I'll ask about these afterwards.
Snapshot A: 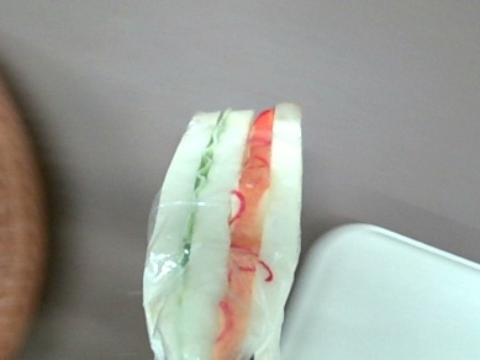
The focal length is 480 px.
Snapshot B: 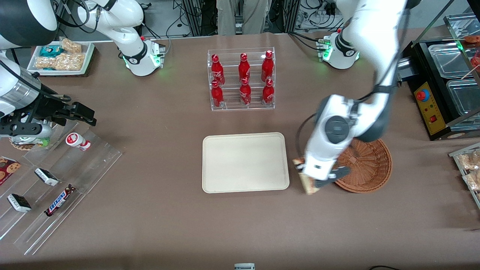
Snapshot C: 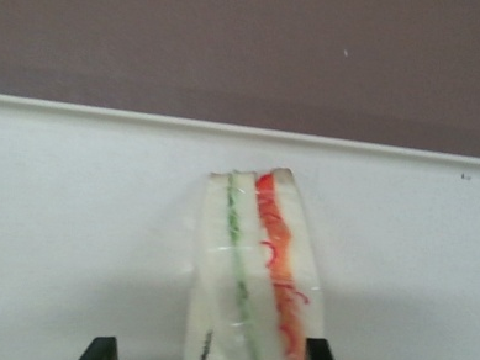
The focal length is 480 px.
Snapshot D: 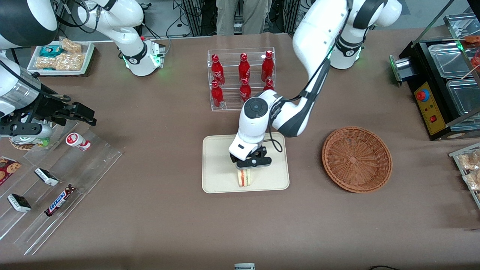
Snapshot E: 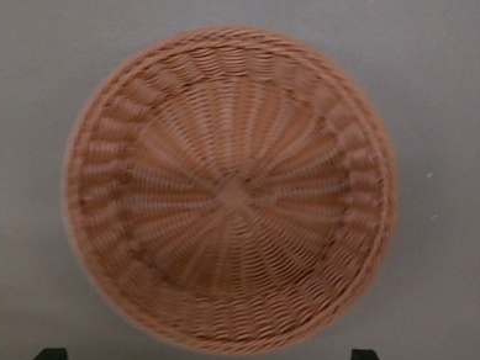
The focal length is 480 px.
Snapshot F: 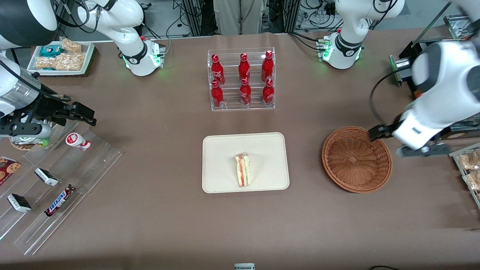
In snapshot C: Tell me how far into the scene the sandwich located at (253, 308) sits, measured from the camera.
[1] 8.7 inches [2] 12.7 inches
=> [1] 8.7 inches
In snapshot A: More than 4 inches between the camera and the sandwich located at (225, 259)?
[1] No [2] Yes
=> [2] Yes
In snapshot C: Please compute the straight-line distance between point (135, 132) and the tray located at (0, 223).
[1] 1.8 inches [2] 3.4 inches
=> [2] 3.4 inches
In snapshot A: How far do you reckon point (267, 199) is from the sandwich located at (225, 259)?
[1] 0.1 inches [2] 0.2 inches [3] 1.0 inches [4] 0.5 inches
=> [3] 1.0 inches
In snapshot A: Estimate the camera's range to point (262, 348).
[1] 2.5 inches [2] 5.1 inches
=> [2] 5.1 inches
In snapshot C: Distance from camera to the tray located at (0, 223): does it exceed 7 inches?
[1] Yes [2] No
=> [1] Yes
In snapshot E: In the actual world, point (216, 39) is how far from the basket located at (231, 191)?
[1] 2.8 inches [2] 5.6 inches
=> [2] 5.6 inches
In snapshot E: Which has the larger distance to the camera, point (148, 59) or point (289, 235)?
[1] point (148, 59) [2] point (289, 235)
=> [2] point (289, 235)
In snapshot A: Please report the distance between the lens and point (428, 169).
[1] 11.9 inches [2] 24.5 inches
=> [1] 11.9 inches
